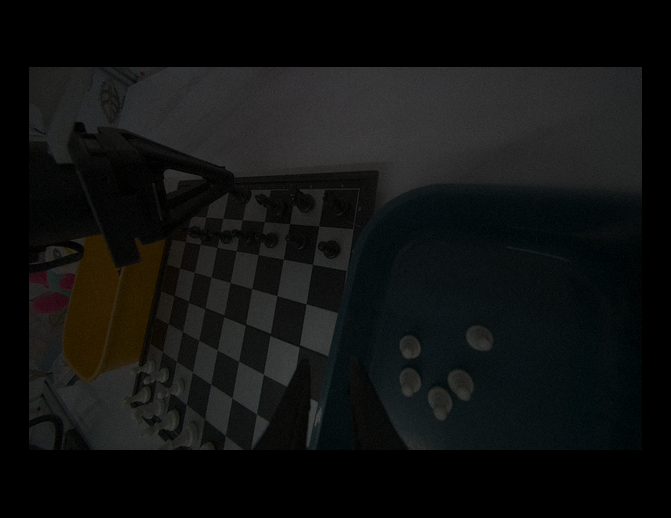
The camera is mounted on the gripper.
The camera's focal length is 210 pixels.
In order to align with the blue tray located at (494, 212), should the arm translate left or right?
right
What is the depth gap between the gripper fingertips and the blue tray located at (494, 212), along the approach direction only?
approximately 6.0 cm
